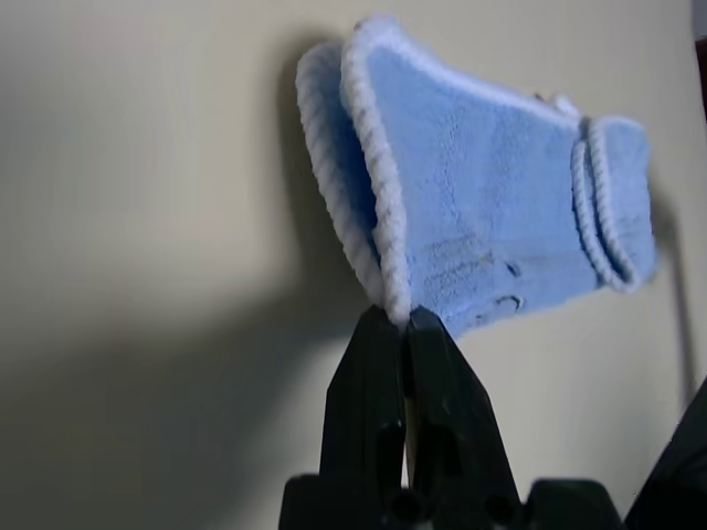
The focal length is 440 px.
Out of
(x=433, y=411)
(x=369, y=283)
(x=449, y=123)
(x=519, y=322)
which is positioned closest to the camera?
(x=433, y=411)

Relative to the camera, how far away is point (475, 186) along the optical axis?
171 millimetres

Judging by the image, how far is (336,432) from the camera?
2.93 inches

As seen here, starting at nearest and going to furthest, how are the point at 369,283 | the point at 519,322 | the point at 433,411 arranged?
1. the point at 433,411
2. the point at 369,283
3. the point at 519,322

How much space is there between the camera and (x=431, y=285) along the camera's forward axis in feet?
0.464

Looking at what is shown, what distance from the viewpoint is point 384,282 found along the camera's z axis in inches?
4.34

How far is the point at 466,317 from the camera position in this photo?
15.2cm

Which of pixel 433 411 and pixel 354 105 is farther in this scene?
pixel 354 105

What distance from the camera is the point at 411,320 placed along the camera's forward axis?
10.5 cm

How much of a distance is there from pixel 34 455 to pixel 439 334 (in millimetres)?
93

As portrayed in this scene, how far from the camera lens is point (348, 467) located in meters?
0.068

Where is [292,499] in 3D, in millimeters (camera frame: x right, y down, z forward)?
(-8, 31, 58)

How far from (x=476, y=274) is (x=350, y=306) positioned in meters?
0.048

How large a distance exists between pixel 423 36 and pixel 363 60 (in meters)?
0.087

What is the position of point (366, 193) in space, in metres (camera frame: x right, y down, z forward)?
(0.004, -0.021, 0.125)

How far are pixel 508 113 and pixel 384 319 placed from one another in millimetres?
126

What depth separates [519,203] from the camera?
0.640 ft

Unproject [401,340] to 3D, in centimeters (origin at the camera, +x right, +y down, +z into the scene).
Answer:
(1.1, 1.7, 10.1)

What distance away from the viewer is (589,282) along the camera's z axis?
0.249 meters

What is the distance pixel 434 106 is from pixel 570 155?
0.125 m

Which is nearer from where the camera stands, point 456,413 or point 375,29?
point 456,413

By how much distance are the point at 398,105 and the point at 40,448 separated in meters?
0.133

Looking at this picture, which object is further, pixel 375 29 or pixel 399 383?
pixel 375 29
